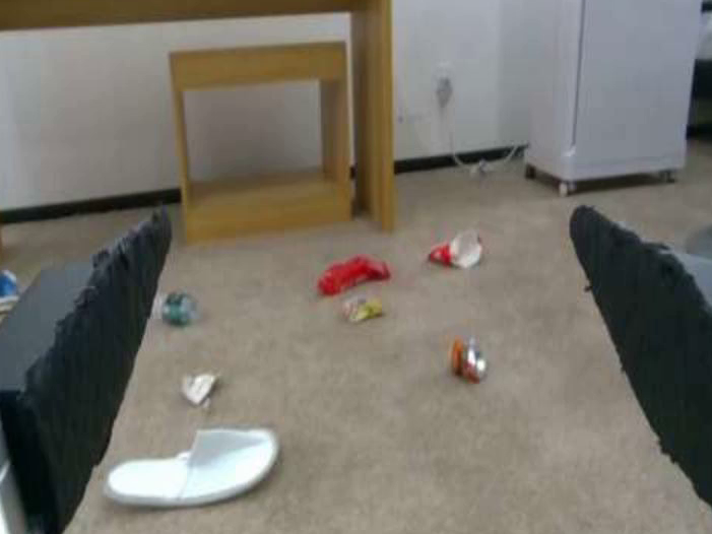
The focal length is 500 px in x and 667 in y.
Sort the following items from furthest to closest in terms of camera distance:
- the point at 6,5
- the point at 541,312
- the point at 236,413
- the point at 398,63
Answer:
the point at 398,63 → the point at 6,5 → the point at 541,312 → the point at 236,413

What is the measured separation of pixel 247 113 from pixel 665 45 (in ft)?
5.463

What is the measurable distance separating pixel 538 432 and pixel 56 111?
1.927 m

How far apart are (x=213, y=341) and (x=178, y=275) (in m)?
0.380

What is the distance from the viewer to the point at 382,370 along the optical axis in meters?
1.019

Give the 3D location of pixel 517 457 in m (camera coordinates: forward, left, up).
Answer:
(0.813, -0.261, -0.231)

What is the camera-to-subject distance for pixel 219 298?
1.299 m

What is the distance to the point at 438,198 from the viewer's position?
196.3 cm

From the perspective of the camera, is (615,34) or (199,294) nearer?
(199,294)

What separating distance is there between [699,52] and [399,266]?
6.900 ft

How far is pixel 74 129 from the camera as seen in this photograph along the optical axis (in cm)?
187.6

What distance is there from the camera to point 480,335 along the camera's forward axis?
3.677 ft

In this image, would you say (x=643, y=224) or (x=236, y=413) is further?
(x=643, y=224)

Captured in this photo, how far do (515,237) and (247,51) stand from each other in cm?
99.4

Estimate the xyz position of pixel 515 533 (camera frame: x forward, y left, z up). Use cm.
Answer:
(69.8, -22.0, -27.7)

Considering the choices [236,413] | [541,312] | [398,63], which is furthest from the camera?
[398,63]

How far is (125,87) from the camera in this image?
1896 millimetres

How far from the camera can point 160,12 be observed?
5.304 ft

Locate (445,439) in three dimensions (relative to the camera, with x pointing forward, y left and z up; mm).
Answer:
(853, -152, -220)

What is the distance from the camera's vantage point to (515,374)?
999 mm

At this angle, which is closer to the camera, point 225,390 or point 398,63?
point 225,390

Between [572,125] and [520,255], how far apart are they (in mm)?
621

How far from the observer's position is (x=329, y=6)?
69.86 inches
